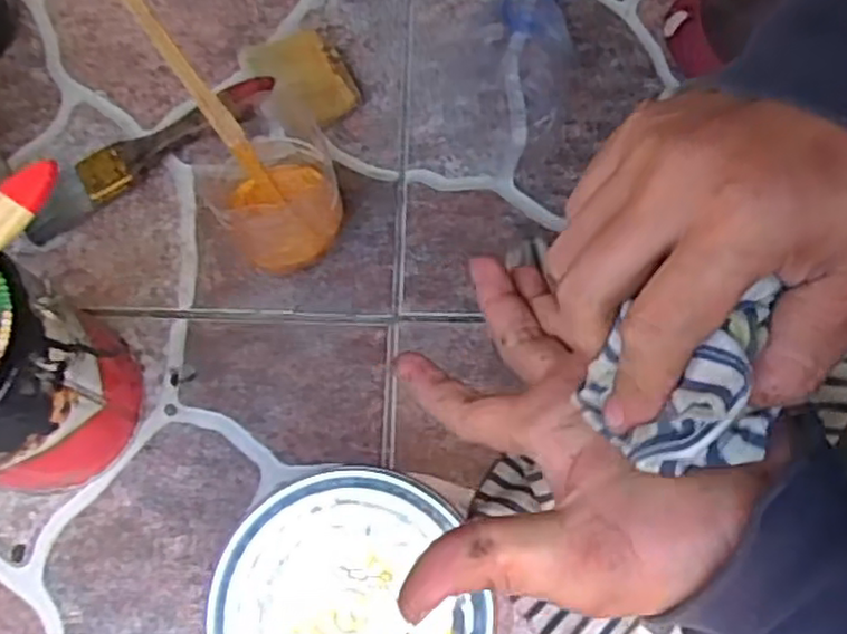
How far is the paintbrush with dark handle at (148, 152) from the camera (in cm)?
48.3
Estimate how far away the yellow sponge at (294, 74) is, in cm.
49.8
